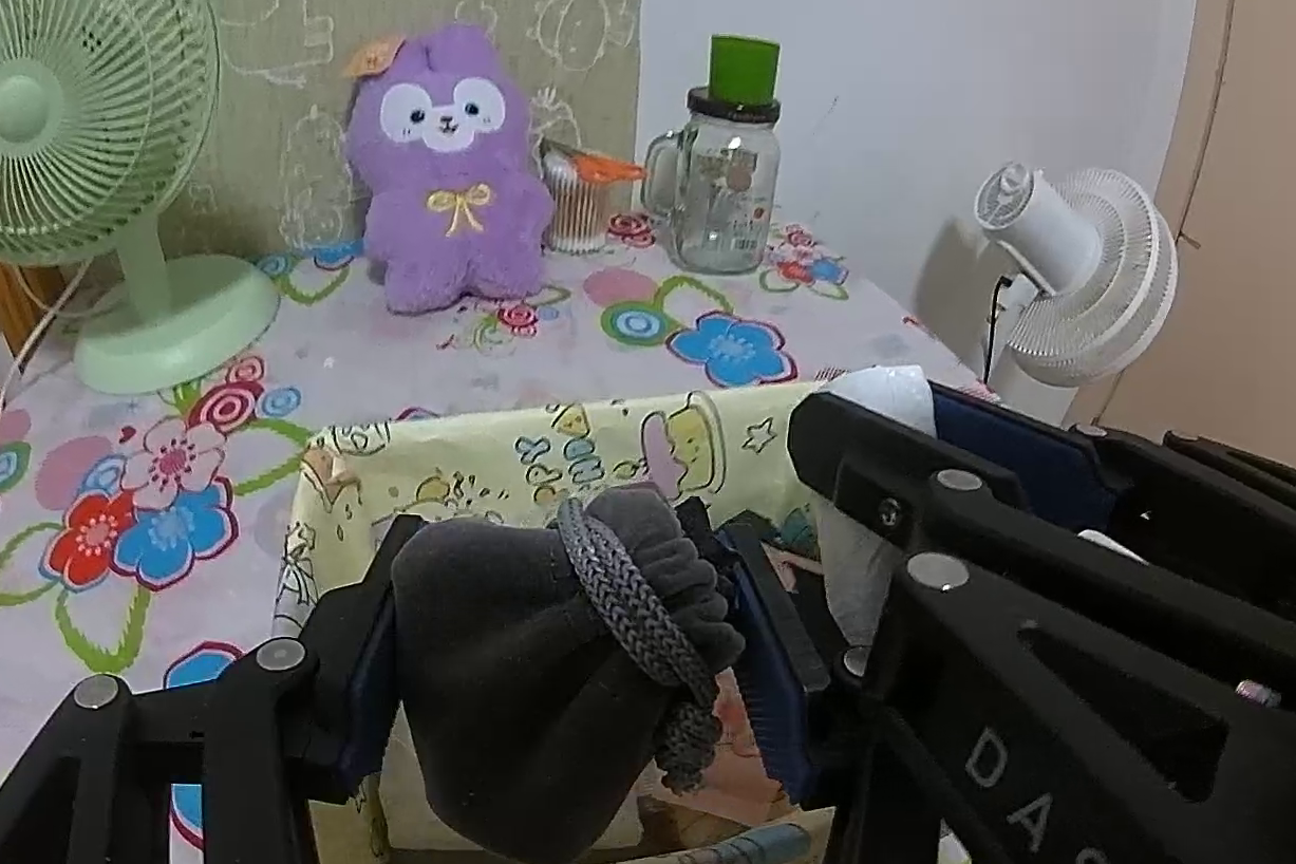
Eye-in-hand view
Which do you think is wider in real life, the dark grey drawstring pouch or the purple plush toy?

The purple plush toy.

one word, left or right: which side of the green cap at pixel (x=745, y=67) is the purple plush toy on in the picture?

Left.

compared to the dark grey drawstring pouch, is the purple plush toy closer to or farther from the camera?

Farther.

